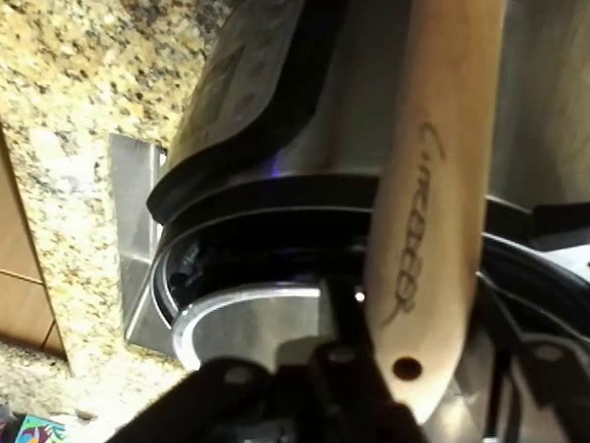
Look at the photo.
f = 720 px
line length the surface at (x=107, y=228) to the cooker near (x=568, y=103) (metres) = 0.518
camera depth of the surface at (x=264, y=85) (metres) = 0.291
spatial distance the surface at (x=387, y=241) to the surface at (x=321, y=15) (metres) = 0.182
the cooker near (x=568, y=103) z-depth (metres) = 0.297
